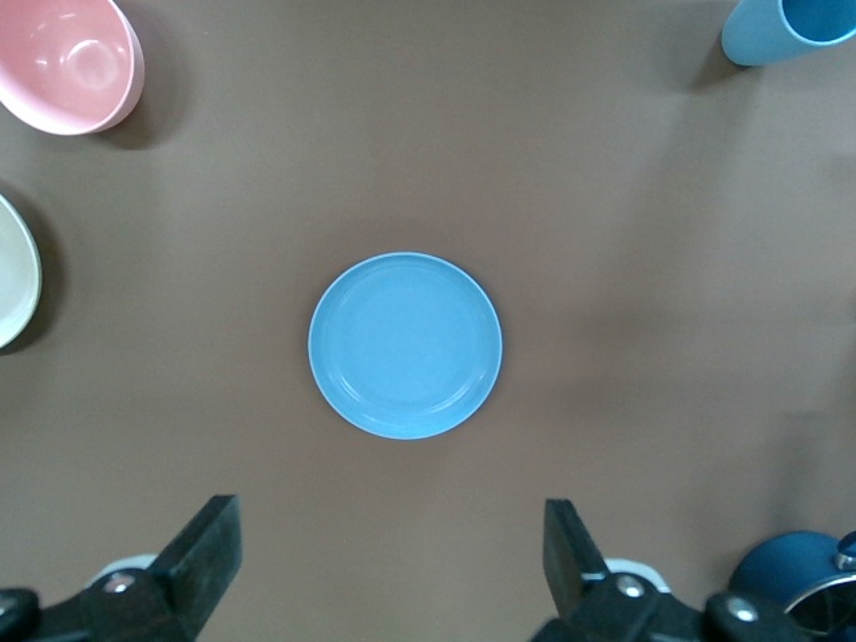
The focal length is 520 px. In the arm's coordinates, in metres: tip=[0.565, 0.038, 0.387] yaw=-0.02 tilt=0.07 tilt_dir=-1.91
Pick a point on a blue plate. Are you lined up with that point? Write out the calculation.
Blue plate: pixel (405, 337)
Where the gripper would land: (425, 312)
Error right in the picture ≈ -0.021 m
Error up in the picture ≈ -0.027 m
Picture right, in the arm's axes = (cos(yaw), sin(yaw)) = (cos(-0.02), sin(-0.02)) = (1.000, -0.020)
Picture up, in the arm's axes = (-sin(yaw), cos(yaw)) = (0.020, 1.000)
Move = error right · picture right + error up · picture up = -0.021 · (1.000, -0.020) + (-0.027) · (0.020, 1.000) = (-0.022, -0.027) m
Goal = tip + move = (0.565, 0.038) + (-0.022, -0.027) = (0.543, 0.011) m
Length of the move = √((-0.022)² + (-0.027)²) = 0.035 m
Lined up (within 0.02 m)? 0.035 ≥ 0.02, so no
